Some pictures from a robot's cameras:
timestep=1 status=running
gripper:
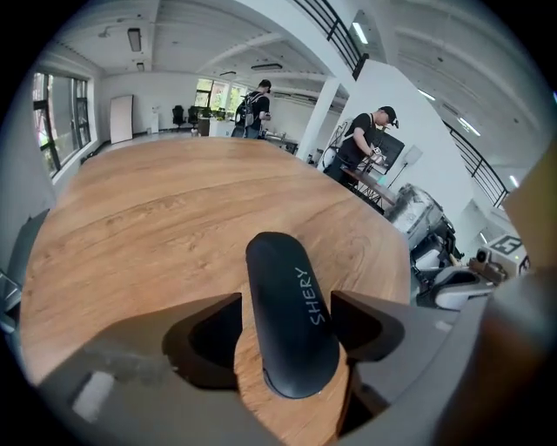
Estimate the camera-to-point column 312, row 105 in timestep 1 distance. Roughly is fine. About 305 cm.
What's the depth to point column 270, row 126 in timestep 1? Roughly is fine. About 388 cm.
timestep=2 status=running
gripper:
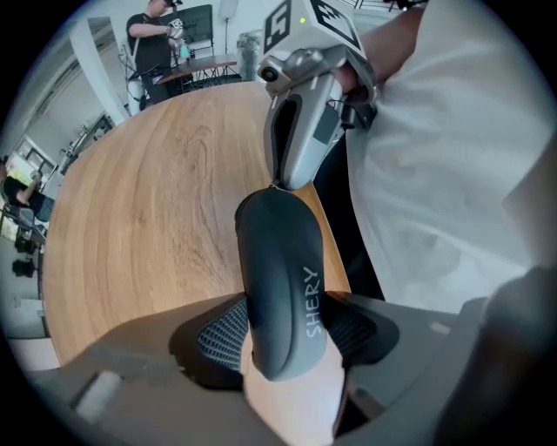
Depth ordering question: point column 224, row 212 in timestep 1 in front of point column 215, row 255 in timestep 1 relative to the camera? Nope.
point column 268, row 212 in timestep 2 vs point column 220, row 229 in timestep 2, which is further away Point column 220, row 229 in timestep 2.
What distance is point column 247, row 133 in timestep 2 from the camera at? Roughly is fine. About 21 cm.
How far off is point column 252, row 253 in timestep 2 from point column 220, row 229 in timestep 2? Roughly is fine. About 9 cm.
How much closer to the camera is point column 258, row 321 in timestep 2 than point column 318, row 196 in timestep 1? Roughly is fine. 30 cm.
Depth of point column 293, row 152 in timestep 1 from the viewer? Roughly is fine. About 275 cm.
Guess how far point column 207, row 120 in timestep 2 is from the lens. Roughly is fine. About 21 cm.
